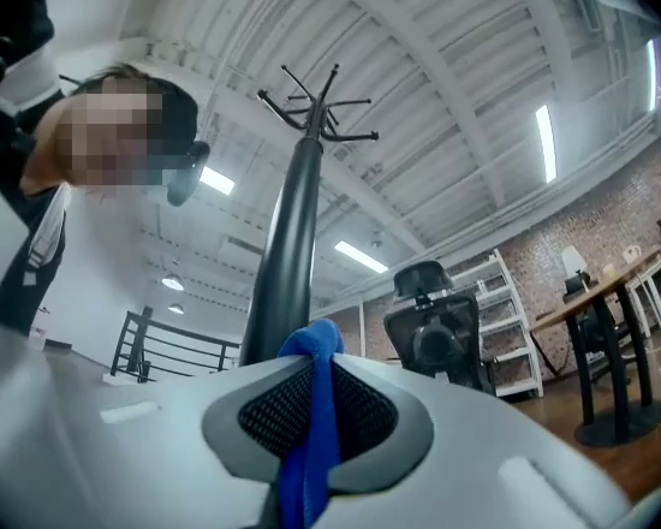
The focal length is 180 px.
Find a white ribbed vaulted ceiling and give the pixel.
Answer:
(453,70)

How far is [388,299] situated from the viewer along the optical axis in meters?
4.16

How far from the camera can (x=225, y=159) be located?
209.6 cm

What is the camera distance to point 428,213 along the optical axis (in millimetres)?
2968

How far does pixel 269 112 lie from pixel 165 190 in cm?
221.9

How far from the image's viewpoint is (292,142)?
1726 millimetres

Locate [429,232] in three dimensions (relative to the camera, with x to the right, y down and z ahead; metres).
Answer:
(1.998, -0.641, 3.388)

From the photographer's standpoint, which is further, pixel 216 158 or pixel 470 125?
pixel 216 158

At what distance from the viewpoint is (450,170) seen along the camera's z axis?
2.23 meters

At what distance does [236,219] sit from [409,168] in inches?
118.18

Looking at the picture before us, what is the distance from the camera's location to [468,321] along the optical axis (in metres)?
0.77

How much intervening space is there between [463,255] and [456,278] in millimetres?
906

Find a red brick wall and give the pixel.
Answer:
[621, 214]

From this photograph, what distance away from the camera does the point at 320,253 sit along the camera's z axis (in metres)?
4.01

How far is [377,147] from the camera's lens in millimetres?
2061

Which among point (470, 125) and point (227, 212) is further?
point (227, 212)

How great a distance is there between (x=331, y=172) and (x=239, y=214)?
191.9 cm

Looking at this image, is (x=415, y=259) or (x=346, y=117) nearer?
(x=346, y=117)

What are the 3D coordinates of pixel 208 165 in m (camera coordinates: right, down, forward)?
(-1.759, -1.449, 2.133)
